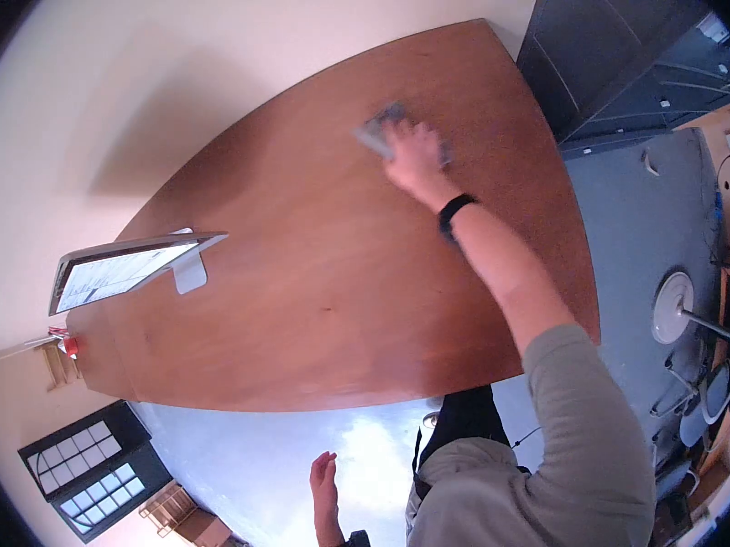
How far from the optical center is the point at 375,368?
597mm

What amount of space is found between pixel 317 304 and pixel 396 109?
1.469 feet

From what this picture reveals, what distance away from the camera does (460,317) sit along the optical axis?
531mm

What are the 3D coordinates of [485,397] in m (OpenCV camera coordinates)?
(0.349, 0.363, 0.702)

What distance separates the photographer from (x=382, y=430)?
4.808 feet

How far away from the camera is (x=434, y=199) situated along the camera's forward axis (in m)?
0.433

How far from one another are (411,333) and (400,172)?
0.315 m

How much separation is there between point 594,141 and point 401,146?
117.1cm

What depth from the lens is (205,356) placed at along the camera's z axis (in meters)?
0.840

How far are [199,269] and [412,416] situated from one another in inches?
51.81

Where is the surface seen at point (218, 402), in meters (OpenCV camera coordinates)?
(-0.599, 0.525, 0.941)

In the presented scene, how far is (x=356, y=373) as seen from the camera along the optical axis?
0.615m

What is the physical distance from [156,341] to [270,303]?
0.822 metres

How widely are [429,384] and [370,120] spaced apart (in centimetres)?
55.9

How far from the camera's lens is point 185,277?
0.748 meters

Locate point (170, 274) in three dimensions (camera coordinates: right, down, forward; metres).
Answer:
(-0.647, 0.004, 0.767)

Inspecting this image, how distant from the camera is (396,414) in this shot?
1.424m

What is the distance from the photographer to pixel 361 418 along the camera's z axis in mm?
1439
